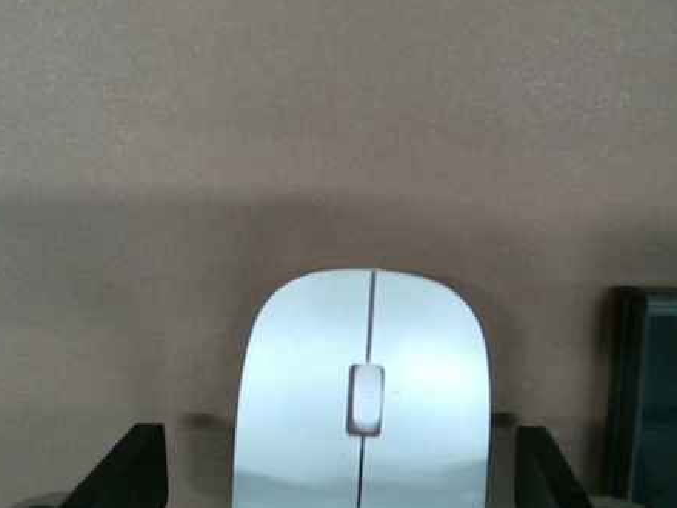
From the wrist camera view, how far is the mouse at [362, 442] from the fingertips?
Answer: ~4.3cm
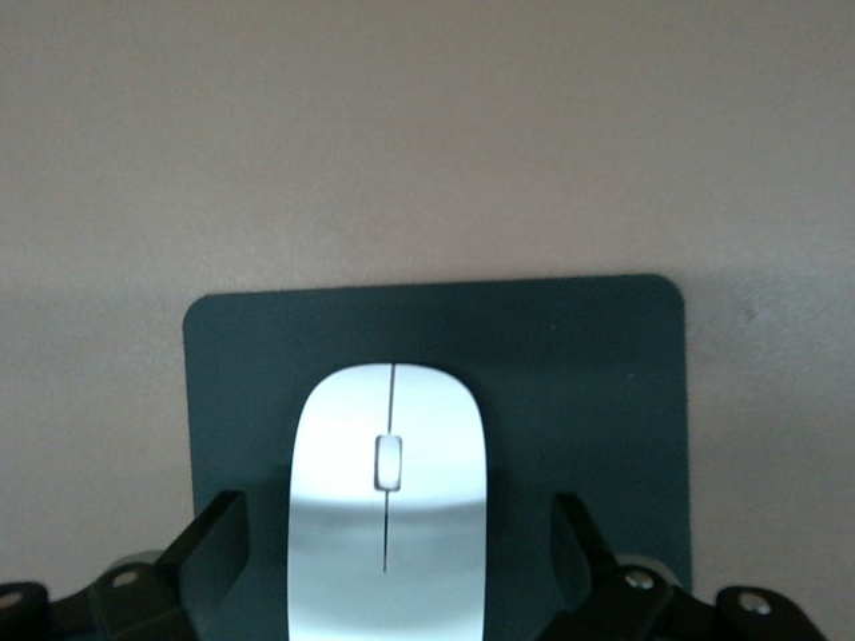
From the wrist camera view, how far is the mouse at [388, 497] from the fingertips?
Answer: ~1.8cm
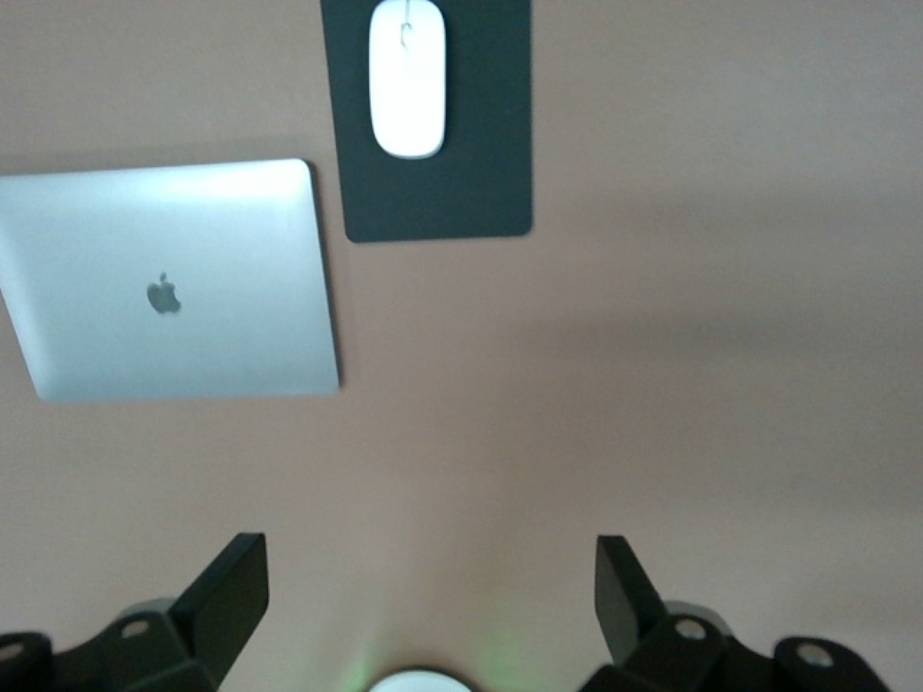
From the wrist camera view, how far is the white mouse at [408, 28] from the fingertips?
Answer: ~40.1cm
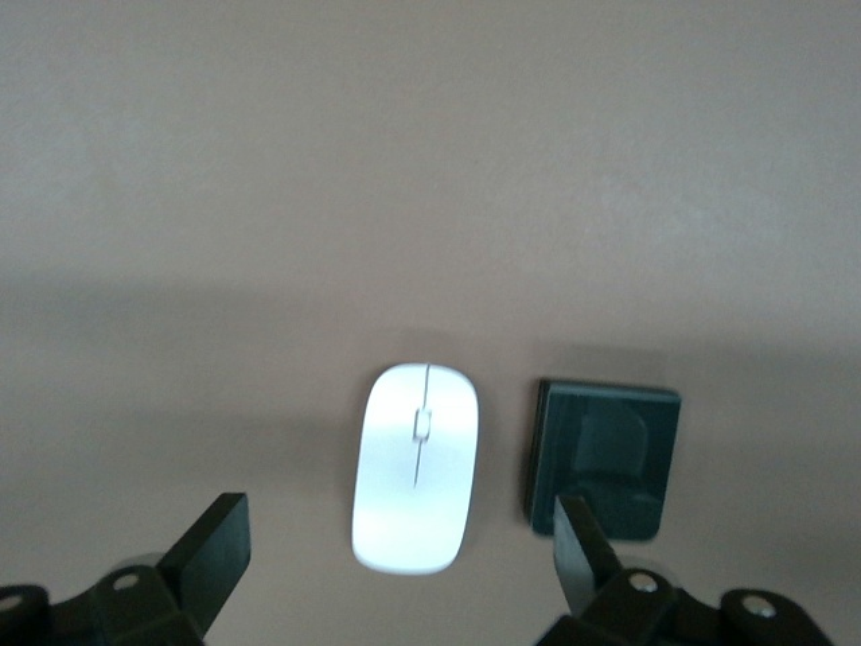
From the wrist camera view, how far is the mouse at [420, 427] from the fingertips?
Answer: ~8.7cm
